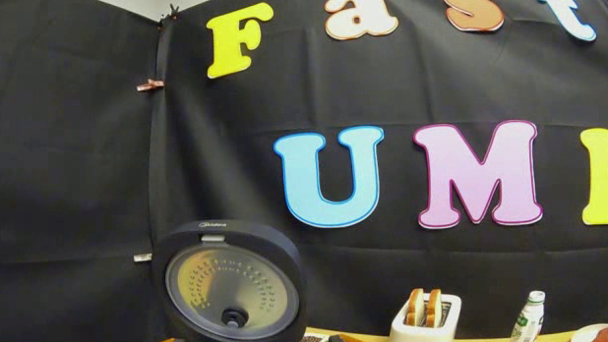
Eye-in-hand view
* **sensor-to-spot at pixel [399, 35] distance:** 0.891 m
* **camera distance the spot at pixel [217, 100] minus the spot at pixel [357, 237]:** 0.194 m
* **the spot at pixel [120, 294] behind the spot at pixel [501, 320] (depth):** 0.206 m
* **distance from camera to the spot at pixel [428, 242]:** 0.812 m
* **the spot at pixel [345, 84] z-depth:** 0.946 m
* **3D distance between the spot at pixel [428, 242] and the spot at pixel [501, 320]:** 0.363 m
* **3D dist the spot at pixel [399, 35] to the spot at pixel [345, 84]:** 0.263 m
